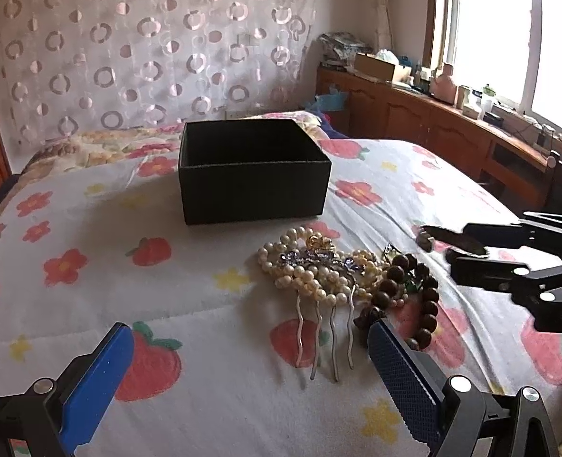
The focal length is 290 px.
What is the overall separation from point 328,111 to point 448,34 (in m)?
1.124

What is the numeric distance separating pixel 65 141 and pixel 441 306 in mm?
1382

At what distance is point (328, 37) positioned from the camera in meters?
1.919

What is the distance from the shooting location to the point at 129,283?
0.620 feet

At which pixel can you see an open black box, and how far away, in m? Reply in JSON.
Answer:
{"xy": [252, 174], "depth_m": 0.231}

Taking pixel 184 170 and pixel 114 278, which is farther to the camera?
pixel 184 170

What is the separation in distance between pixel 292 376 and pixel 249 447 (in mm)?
48

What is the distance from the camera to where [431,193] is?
346 mm

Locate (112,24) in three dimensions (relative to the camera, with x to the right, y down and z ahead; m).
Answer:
(-1.027, -1.340, 1.301)

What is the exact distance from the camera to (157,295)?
184 mm

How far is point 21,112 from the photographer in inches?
50.44

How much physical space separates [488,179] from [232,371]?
142.6 cm

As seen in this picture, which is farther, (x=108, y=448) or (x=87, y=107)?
(x=87, y=107)

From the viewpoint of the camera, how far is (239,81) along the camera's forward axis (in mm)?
1922

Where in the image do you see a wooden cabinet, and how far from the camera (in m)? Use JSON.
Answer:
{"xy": [442, 121], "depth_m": 1.272}

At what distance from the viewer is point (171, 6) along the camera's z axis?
140.6cm

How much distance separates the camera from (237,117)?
2084 mm

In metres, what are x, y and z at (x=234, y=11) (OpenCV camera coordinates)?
(-0.271, -1.501, 1.590)

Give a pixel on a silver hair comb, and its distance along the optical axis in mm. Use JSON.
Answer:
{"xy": [334, 336], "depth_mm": 171}

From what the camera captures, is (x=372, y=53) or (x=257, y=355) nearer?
(x=257, y=355)
